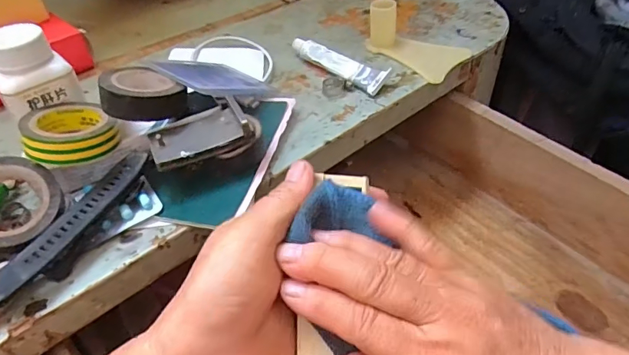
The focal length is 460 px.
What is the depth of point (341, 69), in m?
0.407
